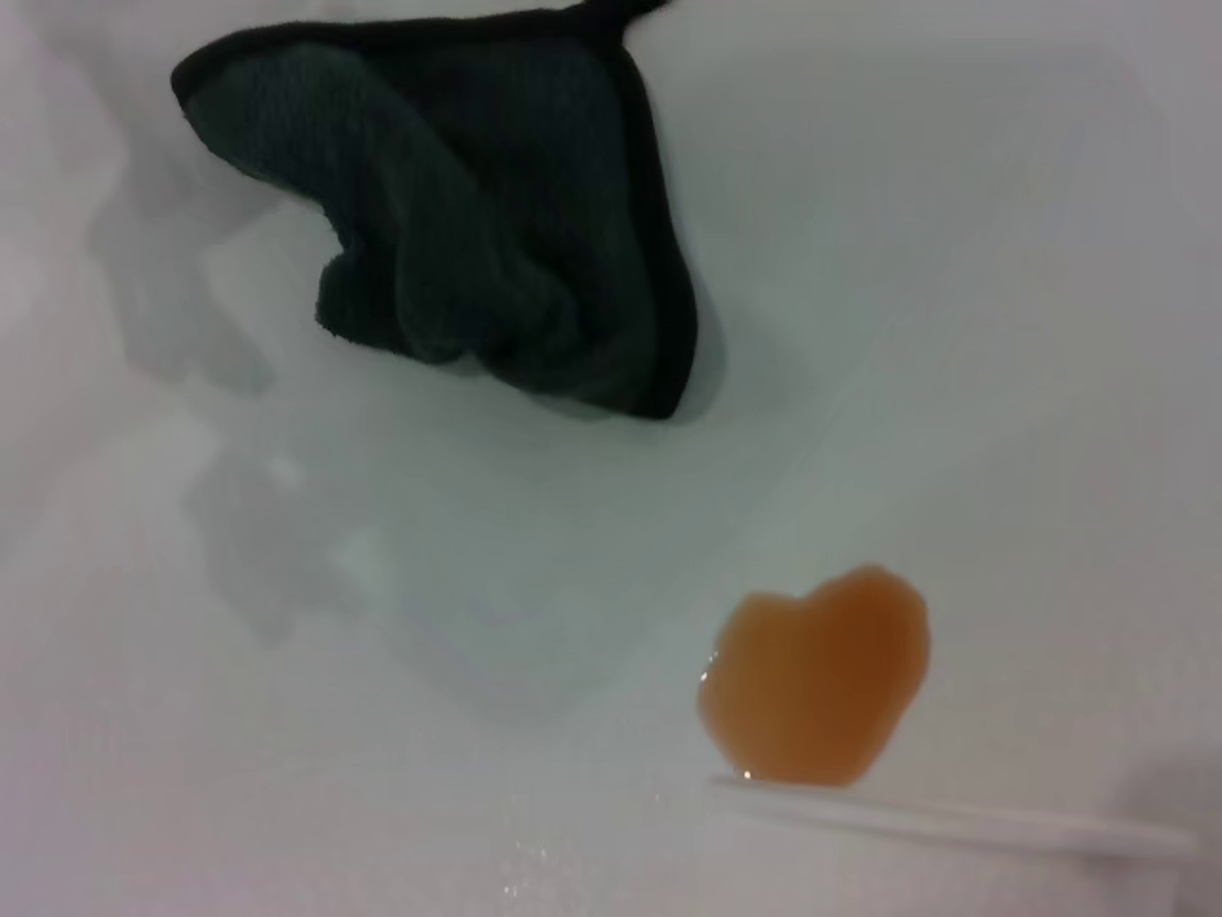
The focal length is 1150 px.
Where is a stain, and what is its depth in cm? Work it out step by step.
Location: (821, 667)
Opposite edges: (748, 777), (876, 566)
Size in pixels = sqrt((876 - 748)^2 + (777 - 566)^2) = 247 px
Actual size ≈ 4.9 cm
Distance from the camera = focal length * actual size / size in pixels = 1150 * 4.9 / 247 = 22.8 cm
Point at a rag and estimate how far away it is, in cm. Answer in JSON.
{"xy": [495, 209], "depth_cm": 25.6}
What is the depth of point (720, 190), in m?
0.269
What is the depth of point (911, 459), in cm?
23.9
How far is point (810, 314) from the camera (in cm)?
25.4
